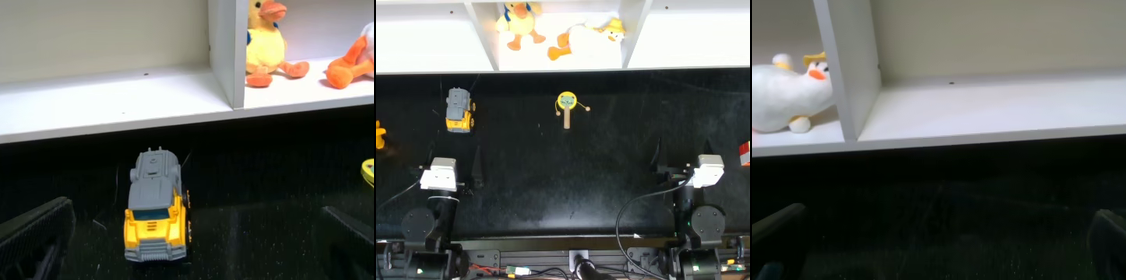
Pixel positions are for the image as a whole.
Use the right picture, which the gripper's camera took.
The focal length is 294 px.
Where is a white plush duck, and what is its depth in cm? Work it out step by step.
Pixel: (778, 97)
Edge pixels: (759, 66), (763, 132)
Span in the image = √((763 − 759)² + (132 − 66)²) = 66 px
Physical span ≈ 7.5 cm
Distance = focal length × physical span ÷ span in the image = 294 × 7.5 ÷ 66 = 33.4 cm
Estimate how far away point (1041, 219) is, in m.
0.321
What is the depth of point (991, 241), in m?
0.299
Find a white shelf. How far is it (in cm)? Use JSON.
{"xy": [1041, 105], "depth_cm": 37.7}
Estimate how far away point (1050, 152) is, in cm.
43.6
